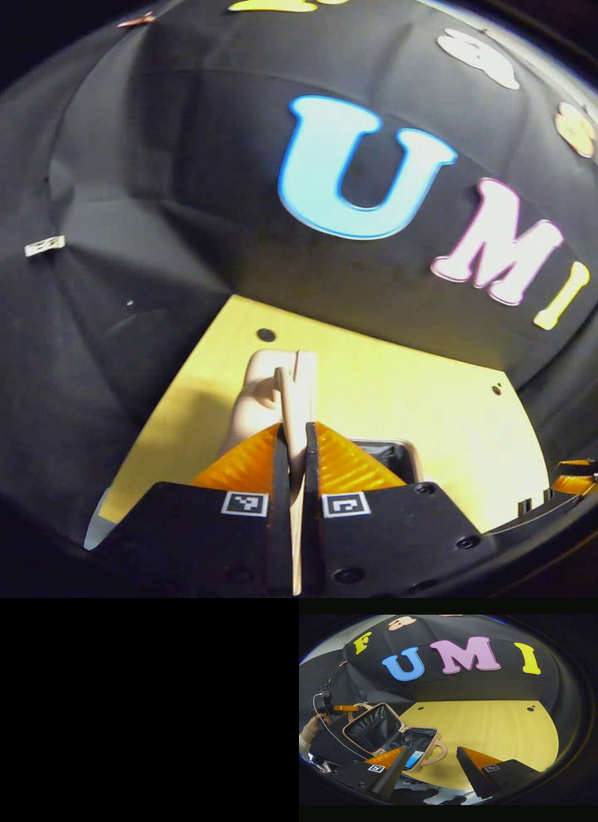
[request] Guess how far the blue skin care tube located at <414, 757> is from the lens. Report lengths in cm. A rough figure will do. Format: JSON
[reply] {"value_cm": 36}
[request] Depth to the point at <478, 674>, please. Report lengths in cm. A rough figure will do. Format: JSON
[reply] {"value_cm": 56}
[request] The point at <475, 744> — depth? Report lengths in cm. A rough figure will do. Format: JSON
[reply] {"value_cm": 40}
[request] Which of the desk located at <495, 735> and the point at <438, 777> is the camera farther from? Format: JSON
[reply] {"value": "desk located at <495, 735>"}
